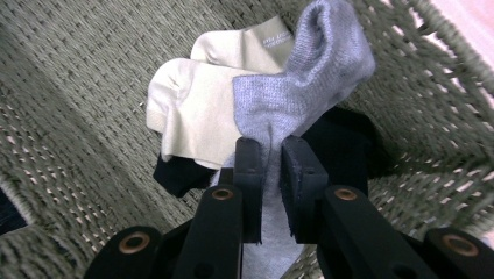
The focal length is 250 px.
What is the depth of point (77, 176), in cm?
24.6
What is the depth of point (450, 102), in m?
0.132
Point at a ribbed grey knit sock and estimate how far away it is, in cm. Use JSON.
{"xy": [283, 100], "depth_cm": 9.2}
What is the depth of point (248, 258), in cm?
12.4
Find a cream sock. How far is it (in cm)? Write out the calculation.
Location: (189, 113)
Endpoints: (186, 156), (205, 63)
Size in pixels = sqrt((205 - 186)^2 + (156 - 63)^2) = 95 px
Physical size: about 7.8 cm
Depth = focal length * physical size / size in pixels = 250 * 7.8 / 95 = 20.5 cm
